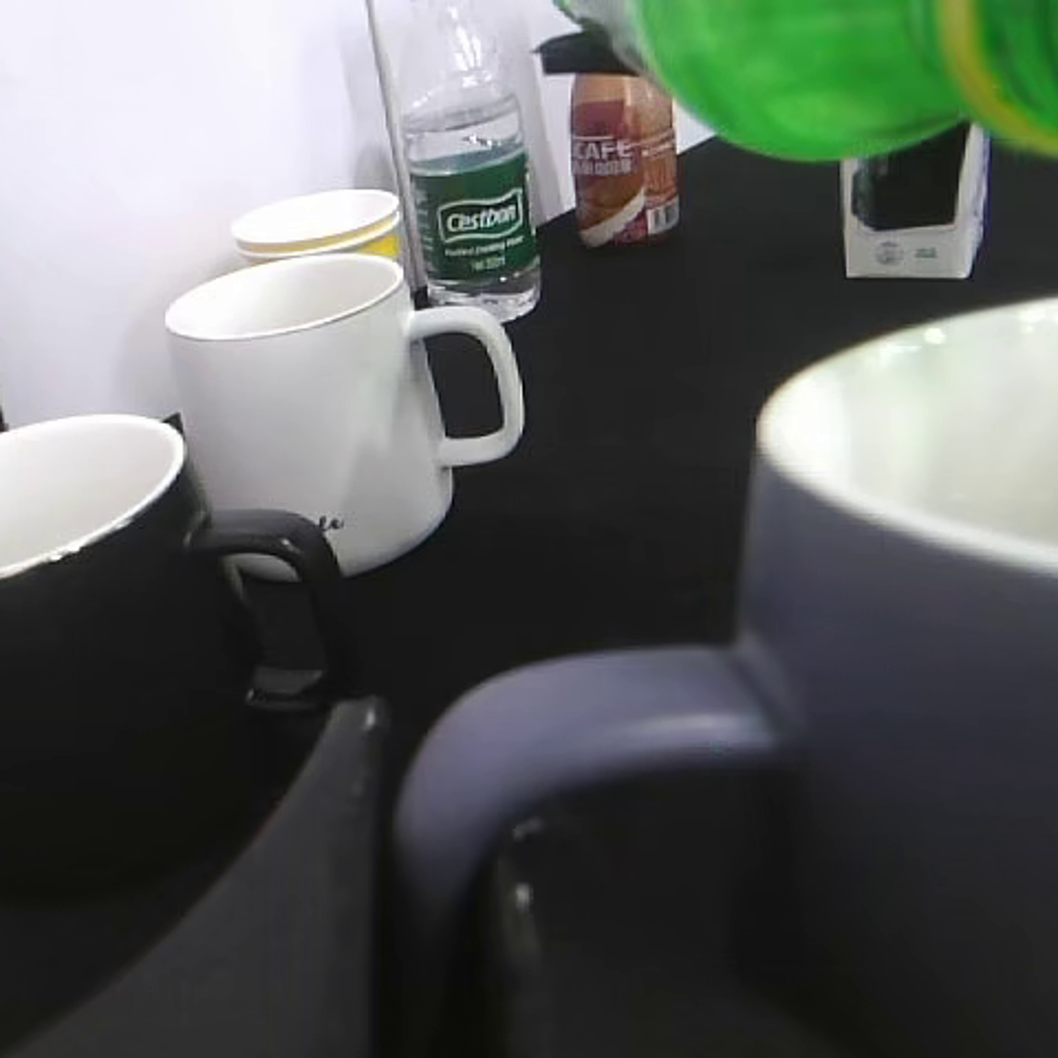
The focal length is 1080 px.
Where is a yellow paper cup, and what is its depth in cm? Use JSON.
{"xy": [320, 221], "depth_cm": 44.8}
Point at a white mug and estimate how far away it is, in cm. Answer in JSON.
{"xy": [329, 397], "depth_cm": 32.7}
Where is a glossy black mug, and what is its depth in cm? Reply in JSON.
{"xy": [51, 620], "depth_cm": 22.1}
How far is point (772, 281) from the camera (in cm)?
50.7
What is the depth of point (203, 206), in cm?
49.3
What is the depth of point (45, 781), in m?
0.233
